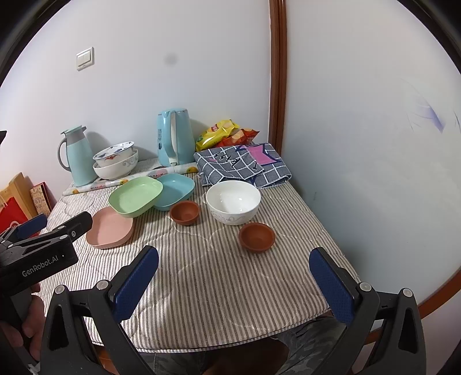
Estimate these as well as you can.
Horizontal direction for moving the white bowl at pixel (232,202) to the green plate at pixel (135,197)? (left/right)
left

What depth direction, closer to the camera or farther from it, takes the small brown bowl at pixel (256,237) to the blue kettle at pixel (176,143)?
farther

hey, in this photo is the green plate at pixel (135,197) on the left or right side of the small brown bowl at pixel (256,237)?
left

